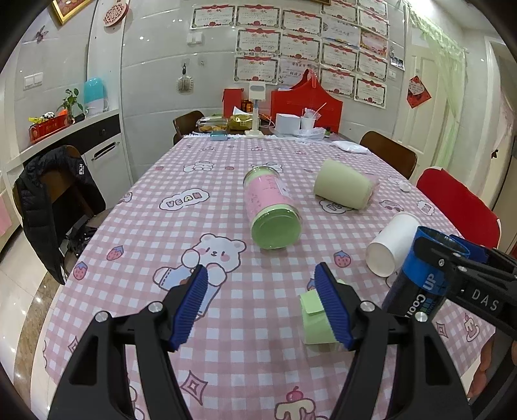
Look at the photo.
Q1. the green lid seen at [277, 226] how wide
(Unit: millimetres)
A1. around 63 mm

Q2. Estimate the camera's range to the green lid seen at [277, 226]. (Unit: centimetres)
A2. around 24.6 cm

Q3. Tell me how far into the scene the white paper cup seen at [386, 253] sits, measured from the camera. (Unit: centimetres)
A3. around 21.3 cm

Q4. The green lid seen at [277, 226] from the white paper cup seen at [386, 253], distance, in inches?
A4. around 5.8 in

